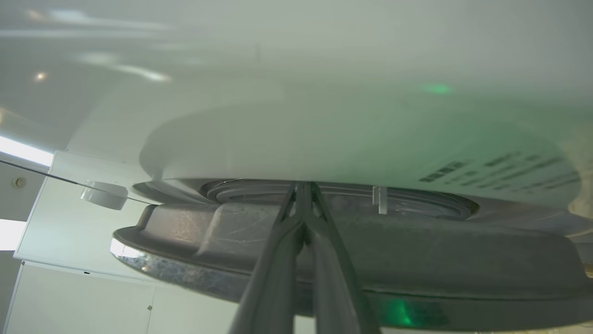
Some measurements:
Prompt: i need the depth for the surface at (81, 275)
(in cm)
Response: It's about 93.3 cm away.

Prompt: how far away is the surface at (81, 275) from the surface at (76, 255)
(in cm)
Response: 9.1 cm or so.

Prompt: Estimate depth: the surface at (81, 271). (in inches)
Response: Roughly 36.9 in from the viewpoint.

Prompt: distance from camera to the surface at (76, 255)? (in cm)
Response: 94.7 cm, roughly.

